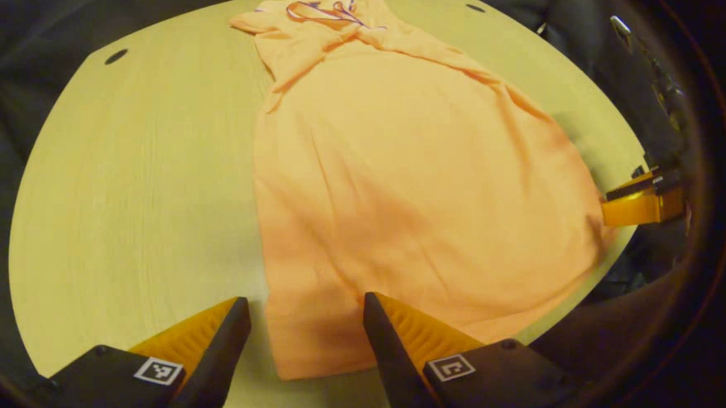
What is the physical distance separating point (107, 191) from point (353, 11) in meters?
0.463

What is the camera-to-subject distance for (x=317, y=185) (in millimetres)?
191

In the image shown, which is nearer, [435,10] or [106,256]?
[106,256]

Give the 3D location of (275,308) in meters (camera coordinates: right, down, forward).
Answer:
(-0.053, 0.077, 0.152)

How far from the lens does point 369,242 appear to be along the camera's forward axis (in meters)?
0.178

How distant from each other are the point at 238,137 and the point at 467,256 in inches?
8.56

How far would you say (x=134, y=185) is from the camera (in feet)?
0.570

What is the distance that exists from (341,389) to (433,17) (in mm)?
620

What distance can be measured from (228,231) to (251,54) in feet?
0.898

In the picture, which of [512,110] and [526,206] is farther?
[512,110]

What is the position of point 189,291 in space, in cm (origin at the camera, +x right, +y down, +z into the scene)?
(-11.8, 7.4, 14.7)

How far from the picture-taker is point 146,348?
6.4 centimetres

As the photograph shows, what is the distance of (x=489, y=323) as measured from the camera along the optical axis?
6.32 inches

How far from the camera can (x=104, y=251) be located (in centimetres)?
14.3

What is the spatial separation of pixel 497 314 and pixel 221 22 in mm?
618

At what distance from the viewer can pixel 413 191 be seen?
198mm

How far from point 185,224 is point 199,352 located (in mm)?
129

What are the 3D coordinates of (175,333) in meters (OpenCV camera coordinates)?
(-0.079, 0.069, 0.083)

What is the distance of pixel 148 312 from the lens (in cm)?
13.3

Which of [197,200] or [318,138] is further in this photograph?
[318,138]

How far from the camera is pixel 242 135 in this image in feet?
0.689

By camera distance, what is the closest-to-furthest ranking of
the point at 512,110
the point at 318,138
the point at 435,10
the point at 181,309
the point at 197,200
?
the point at 181,309
the point at 197,200
the point at 318,138
the point at 512,110
the point at 435,10

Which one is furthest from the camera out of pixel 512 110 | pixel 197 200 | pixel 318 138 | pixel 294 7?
pixel 294 7
